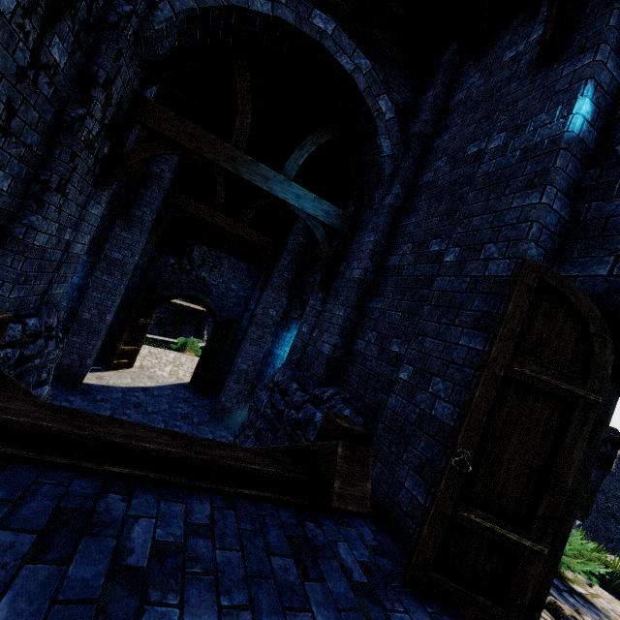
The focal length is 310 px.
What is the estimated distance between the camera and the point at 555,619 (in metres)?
2.68

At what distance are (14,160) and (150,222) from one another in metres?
7.03

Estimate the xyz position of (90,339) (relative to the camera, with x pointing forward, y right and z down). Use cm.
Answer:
(967, -685, 92)

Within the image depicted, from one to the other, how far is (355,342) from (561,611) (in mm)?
3669

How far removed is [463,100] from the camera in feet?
17.2

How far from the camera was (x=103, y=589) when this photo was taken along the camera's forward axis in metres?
1.48

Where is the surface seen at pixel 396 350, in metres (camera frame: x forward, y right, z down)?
(4.34, 1.21, 0.56)

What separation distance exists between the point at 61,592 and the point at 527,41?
23.6ft

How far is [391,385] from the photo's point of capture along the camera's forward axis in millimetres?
4164

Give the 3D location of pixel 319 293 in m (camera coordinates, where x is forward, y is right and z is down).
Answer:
(6.94, 0.21, -0.38)

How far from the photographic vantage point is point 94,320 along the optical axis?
9.66 m

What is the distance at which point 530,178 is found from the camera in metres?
3.09

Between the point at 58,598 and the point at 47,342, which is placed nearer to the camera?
the point at 58,598

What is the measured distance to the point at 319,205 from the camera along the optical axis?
6.30m

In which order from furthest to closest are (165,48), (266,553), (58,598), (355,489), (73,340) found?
(73,340) > (165,48) > (355,489) > (266,553) > (58,598)

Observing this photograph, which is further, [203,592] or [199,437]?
[199,437]

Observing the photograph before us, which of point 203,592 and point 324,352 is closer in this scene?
point 203,592

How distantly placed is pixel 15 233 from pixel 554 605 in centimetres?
694

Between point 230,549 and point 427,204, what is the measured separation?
505cm

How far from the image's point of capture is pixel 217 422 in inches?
439

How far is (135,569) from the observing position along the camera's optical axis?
64.2 inches

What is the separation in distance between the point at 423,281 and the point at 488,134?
7.37 feet

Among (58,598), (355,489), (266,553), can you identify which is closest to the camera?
(58,598)
